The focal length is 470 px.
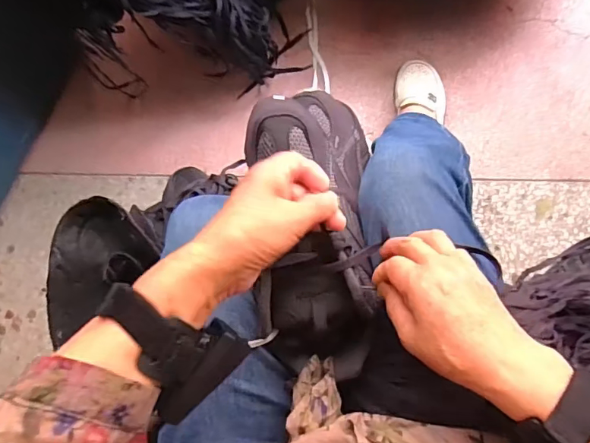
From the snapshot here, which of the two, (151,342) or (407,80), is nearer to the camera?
(151,342)

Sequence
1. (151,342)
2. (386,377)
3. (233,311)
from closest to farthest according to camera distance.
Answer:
(151,342), (386,377), (233,311)

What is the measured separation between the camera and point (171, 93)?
99.2cm

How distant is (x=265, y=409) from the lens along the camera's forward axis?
1.384 feet

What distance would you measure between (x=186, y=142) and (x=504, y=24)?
642 millimetres

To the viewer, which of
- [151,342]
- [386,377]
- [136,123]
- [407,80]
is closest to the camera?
[151,342]

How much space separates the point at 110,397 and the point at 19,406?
4.1 centimetres

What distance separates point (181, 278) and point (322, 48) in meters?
0.73

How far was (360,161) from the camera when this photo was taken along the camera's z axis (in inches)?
19.96

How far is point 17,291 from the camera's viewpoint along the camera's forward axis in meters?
0.96

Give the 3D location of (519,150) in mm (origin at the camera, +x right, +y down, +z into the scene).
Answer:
(397, -125, 822)

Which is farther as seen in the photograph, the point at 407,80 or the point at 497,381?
the point at 407,80

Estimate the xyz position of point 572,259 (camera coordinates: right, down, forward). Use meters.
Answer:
(0.426, 0.058, 0.708)

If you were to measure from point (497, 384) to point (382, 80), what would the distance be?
0.69 m

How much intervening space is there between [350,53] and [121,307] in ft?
2.46

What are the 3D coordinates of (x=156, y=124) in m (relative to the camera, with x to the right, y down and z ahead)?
(-0.274, -0.193, 0.957)

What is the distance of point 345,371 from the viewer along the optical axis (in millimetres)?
412

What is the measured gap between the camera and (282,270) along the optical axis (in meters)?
0.40

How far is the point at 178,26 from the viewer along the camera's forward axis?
0.77 meters

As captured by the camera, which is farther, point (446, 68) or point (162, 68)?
point (162, 68)

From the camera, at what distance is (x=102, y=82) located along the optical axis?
0.91 meters

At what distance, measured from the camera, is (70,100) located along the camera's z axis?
95.2 centimetres

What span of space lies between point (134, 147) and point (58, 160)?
15.6 cm
